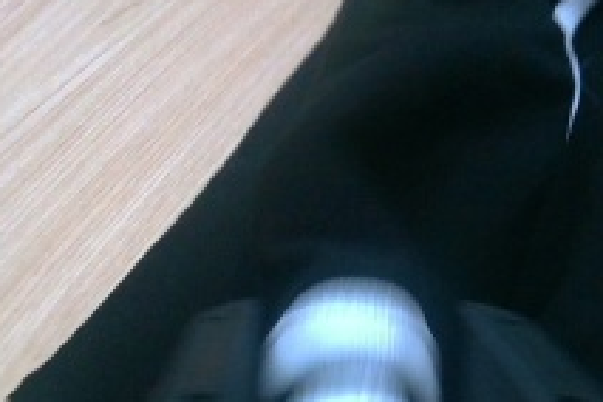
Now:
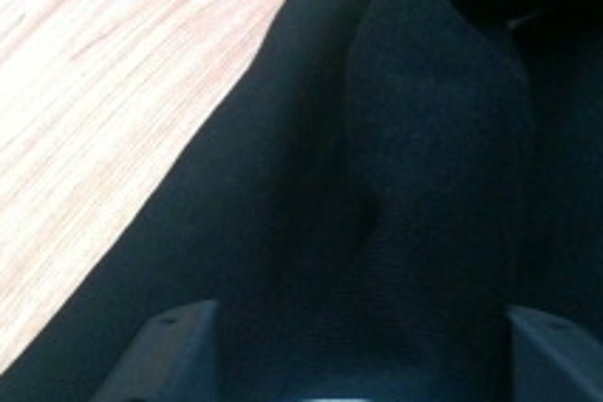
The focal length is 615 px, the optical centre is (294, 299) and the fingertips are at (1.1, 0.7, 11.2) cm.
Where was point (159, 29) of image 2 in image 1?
out of view
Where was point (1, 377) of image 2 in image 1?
[40, 369]
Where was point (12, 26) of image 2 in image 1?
out of view
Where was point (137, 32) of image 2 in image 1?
[175, 0]
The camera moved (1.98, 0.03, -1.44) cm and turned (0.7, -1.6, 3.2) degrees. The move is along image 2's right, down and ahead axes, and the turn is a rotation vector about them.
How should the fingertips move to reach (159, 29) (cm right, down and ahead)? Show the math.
In image 1: out of view, so can't triangulate
Depth ≈ 25.3 cm
Right of the camera = (x − centre x) × depth / focal length = (159 − 294) × 25.3 / 615 = -5.6 cm
Down from the camera = (y − centre y) × depth / focal length = (29 − 299) × 25.3 / 615 = -11.1 cm
From the fingertips = (right, down, depth) − fingertips = (-5.6, -11.1, 25.3) − (1.1, 0.7, 11.2) = (-6.7, -11.8, 14.1) cm
If I closed now, would that point be between the fingertips? no
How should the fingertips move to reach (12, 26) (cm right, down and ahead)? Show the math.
In image 1: out of view, so can't triangulate
Depth ≈ 29.3 cm
Right of the camera = (x − centre x) × depth / focal length = (12 − 294) × 29.3 / 615 = -13.4 cm
Down from the camera = (y − centre y) × depth / focal length = (26 − 299) × 29.3 / 615 = -13.0 cm
From the fingertips = (right, down, depth) − fingertips = (-13.4, -13.0, 29.3) − (1.1, 0.7, 11.2) = (-14.5, -13.7, 18.1) cm
If I closed now, would that point be between the fingertips? no
